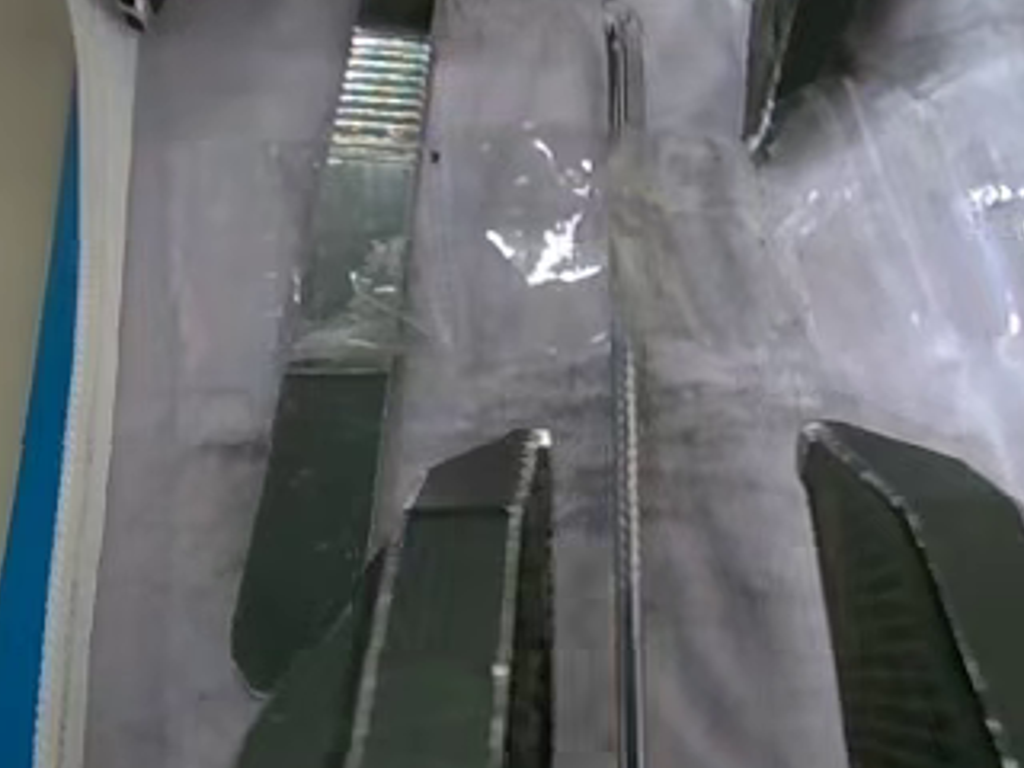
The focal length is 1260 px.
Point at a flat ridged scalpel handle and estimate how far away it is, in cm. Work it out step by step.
Position in the image: (337, 379)
Edges: (299, 283), (403, 302)
Apparent size = sqrt((403 - 299)^2 + (302 - 283)^2) = 106 px
True size ≈ 1.1 cm
Depth = focal length * true size / apparent size = 1260 * 1.1 / 106 = 13.1 cm
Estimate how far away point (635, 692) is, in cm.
11.2
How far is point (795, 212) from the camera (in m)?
0.14
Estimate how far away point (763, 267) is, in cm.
14.1
